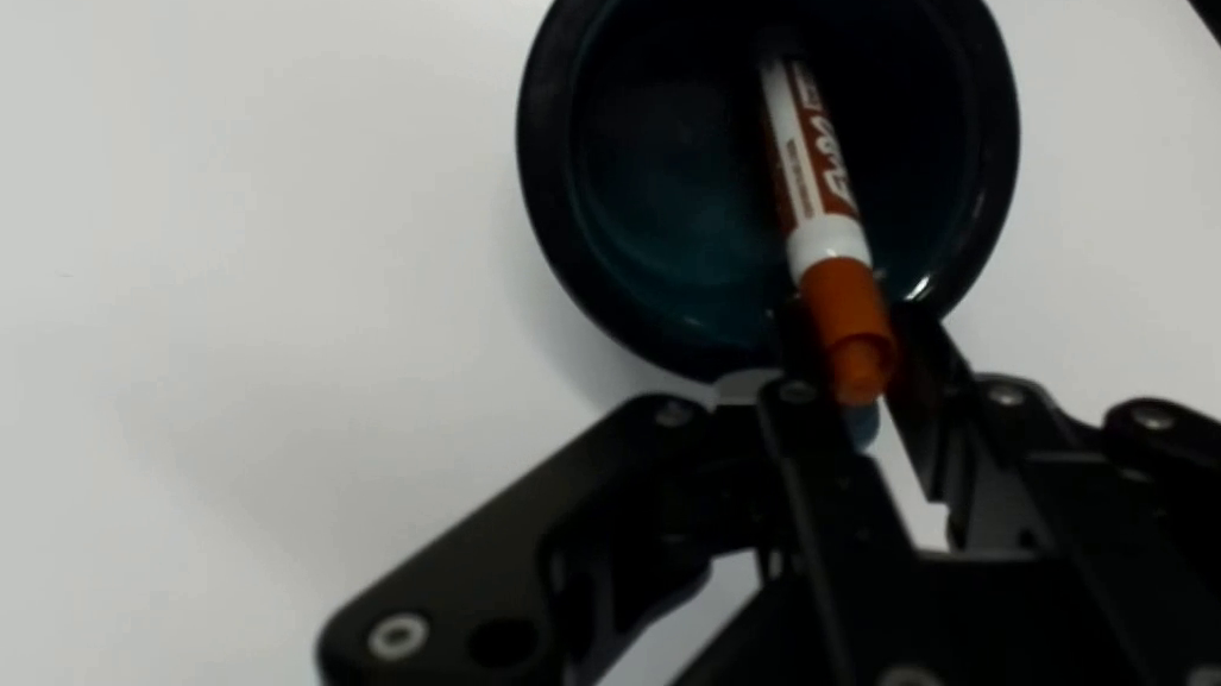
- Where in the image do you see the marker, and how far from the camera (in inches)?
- (811, 151), 7.0 inches
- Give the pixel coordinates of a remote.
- I don't see any remote in this image.
